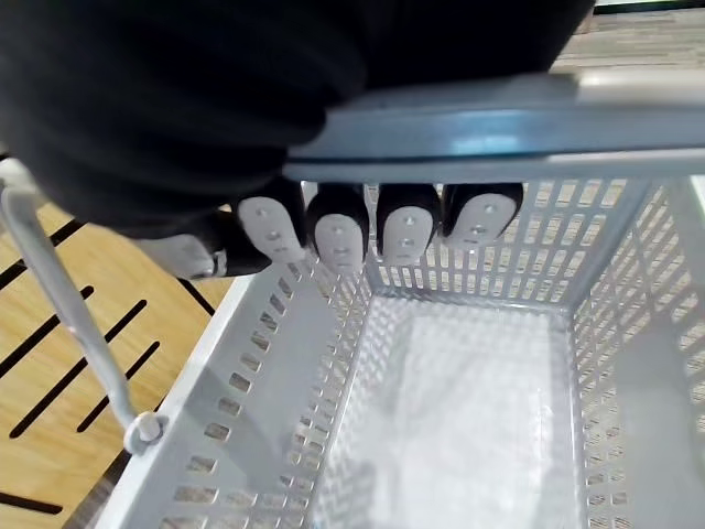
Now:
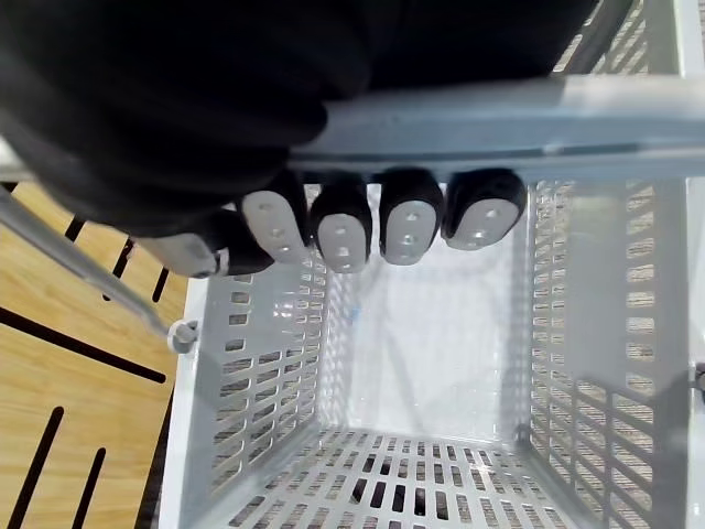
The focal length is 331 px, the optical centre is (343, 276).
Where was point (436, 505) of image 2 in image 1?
out of view
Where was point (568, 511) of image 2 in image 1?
out of view
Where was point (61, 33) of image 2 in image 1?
on the gripper
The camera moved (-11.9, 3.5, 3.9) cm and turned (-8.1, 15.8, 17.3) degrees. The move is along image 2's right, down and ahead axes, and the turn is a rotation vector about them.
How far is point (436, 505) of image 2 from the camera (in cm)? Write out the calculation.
In image 1: out of view, so can't triangulate
Depth ≈ 21.2 cm
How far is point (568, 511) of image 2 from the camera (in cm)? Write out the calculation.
In image 1: out of view, so can't triangulate
Depth ≈ 20.6 cm
